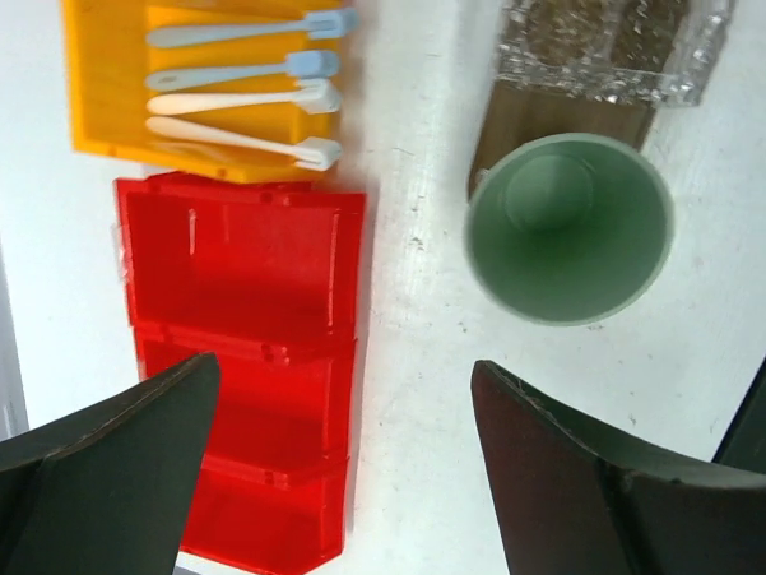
Tell me whether the green cup is left or right of the end effector.
Right
Depth reading at the green cup? Roughly is fine. Write numbers in words.
Thirty-four centimetres
In the approach direction, what's the distance between the fingertips and the yellow bin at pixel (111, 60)? Roughly is fine. Write numbers in words.
Twenty-nine centimetres
How far do I need to slide sideways to line up with the yellow bin? Roughly is fine. Write numbers in words.
Eighteen centimetres left
